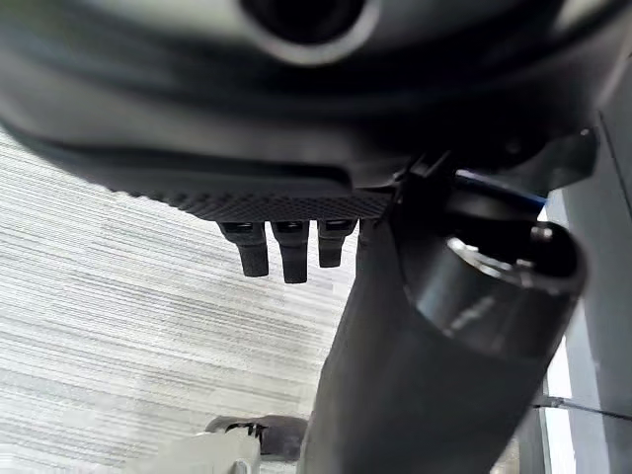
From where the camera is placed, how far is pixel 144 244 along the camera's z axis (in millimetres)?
511

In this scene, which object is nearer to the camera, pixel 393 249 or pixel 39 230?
pixel 393 249

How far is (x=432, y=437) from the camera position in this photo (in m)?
0.08

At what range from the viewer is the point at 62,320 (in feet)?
1.52

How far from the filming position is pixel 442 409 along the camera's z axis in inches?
2.96

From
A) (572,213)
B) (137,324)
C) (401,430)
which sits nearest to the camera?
(401,430)

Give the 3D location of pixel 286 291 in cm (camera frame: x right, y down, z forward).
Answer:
(-7.9, 7.7, 54.1)

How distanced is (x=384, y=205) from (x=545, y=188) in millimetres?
37

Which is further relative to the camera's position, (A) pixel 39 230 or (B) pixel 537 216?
(A) pixel 39 230

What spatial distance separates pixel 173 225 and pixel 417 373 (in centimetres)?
55.0

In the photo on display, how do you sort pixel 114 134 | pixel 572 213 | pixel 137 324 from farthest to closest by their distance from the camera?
1. pixel 572 213
2. pixel 137 324
3. pixel 114 134

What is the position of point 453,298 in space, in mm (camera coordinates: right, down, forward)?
(27, 11, 66)

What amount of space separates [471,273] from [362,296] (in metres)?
0.03

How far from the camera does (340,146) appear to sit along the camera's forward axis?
0.06m

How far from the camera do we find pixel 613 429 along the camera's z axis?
557 mm

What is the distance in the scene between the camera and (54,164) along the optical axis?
0.06 m

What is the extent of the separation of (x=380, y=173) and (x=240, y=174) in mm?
32

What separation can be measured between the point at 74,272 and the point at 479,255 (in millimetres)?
608

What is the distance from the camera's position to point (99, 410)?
44.8cm

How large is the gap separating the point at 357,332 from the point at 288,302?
1.505 ft

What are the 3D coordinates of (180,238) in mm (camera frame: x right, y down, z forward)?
(-263, -18, 526)

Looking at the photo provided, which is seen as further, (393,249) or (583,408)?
(583,408)

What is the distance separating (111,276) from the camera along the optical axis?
1.602ft
